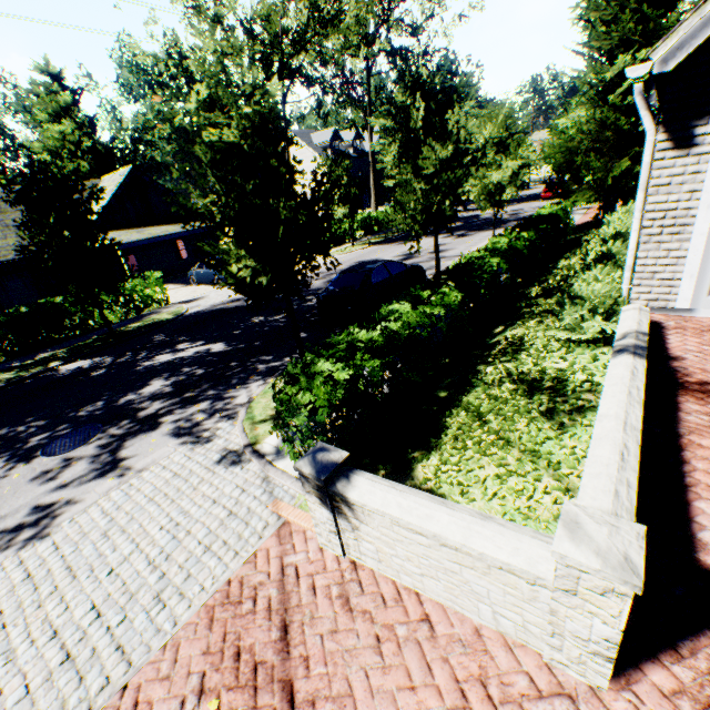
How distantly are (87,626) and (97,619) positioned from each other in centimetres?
10

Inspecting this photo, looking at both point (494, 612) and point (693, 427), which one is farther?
point (693, 427)

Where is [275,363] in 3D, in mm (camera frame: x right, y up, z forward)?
(-2240, -235, 10023)

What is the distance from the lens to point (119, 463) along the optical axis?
22.5ft

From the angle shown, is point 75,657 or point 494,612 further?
point 75,657

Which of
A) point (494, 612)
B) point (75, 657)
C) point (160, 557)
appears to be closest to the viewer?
point (494, 612)

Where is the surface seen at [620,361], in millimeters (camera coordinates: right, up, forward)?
(3222, -74, 4305)

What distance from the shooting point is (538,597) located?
8.49 feet

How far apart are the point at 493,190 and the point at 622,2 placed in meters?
7.57

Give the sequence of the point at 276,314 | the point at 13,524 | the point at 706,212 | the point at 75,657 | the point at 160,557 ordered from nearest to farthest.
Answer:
the point at 75,657, the point at 160,557, the point at 706,212, the point at 13,524, the point at 276,314

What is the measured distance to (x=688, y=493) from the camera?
346cm

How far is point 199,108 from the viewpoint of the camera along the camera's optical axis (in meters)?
6.50

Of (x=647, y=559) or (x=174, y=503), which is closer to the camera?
(x=647, y=559)

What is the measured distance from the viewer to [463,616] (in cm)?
325

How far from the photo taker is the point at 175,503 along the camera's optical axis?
5.60 metres

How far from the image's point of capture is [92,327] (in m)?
16.0

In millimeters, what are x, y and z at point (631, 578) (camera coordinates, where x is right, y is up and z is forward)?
(1562, -1262, 2004)

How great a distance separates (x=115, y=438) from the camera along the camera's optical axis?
25.2ft

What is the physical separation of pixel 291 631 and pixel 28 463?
7253 millimetres

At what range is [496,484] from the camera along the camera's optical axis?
177 inches

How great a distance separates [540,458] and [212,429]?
19.9 feet

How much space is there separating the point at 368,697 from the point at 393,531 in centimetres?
123

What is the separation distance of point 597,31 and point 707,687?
20.6 meters
